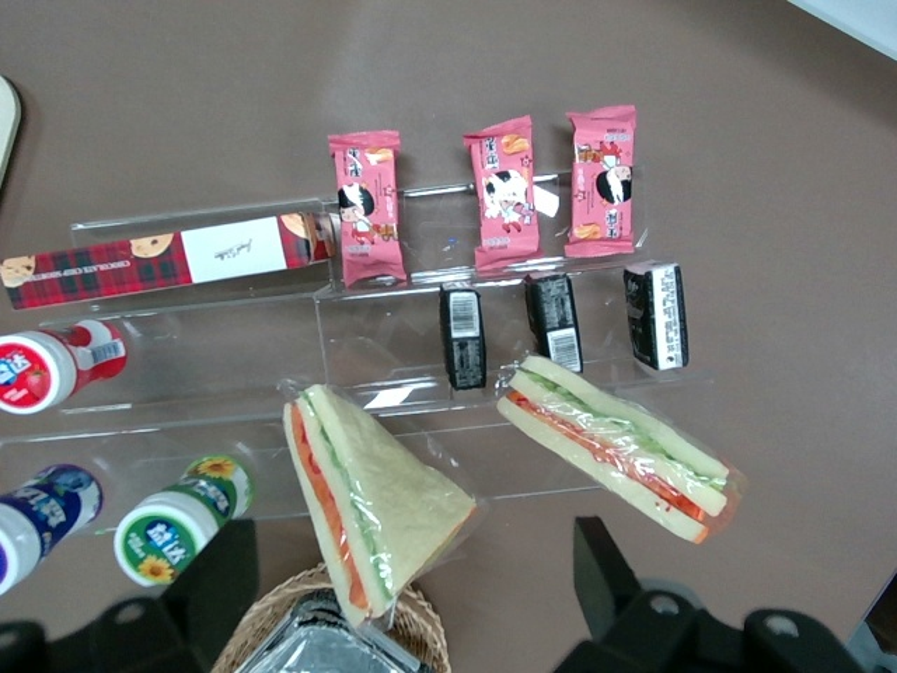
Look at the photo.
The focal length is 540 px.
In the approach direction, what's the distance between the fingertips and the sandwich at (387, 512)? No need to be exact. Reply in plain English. 16 centimeters ahead.
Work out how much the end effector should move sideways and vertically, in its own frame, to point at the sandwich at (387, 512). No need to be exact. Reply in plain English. You'd move 3 centimeters left and 7 centimeters down.
